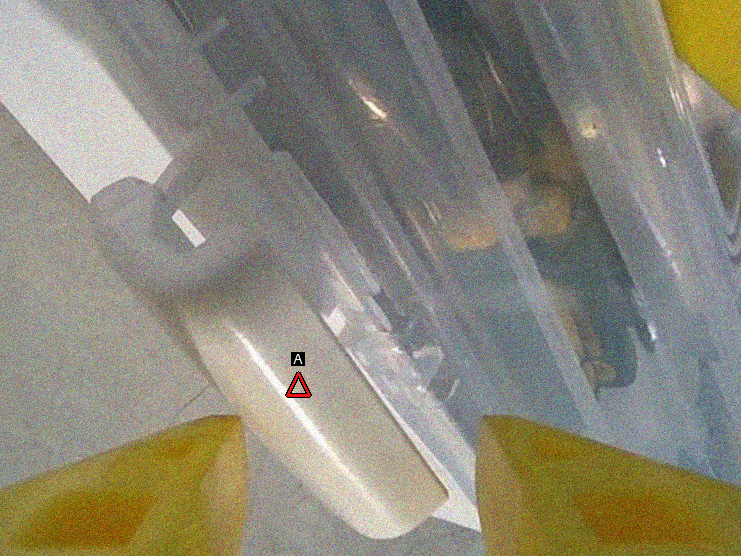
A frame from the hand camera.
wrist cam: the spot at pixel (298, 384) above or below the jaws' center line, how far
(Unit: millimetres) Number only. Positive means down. -13
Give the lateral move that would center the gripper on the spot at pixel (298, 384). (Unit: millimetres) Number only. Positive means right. -8
